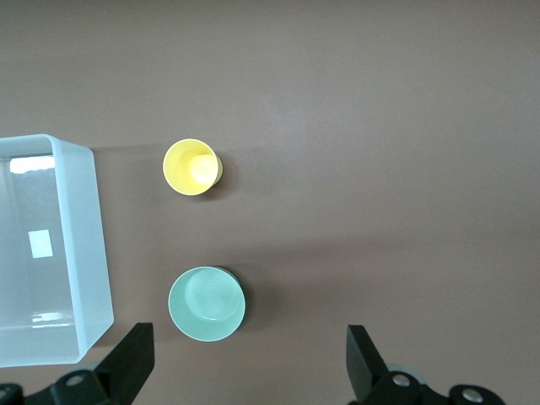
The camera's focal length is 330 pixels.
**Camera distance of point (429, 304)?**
53.5 cm

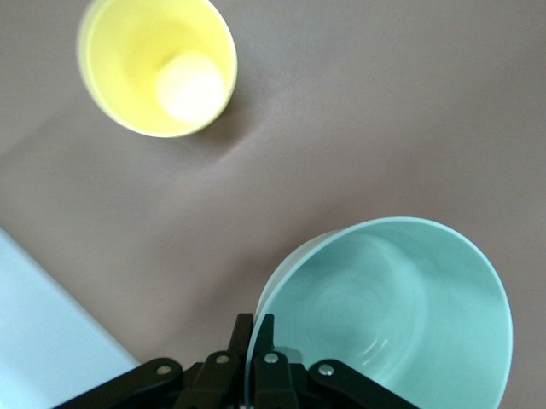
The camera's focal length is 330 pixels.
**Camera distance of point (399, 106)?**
25.1 cm

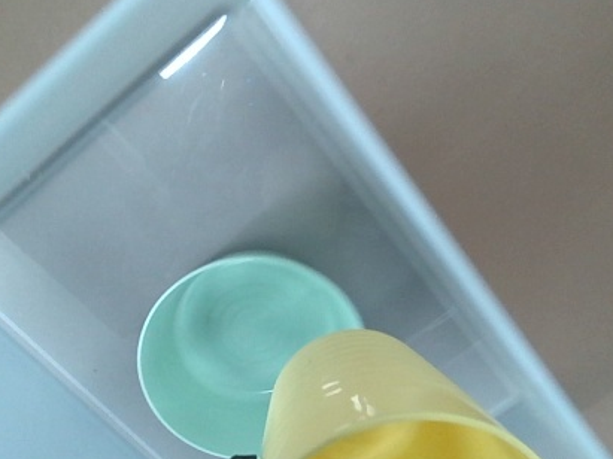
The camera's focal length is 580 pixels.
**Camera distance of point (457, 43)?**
31.4 cm

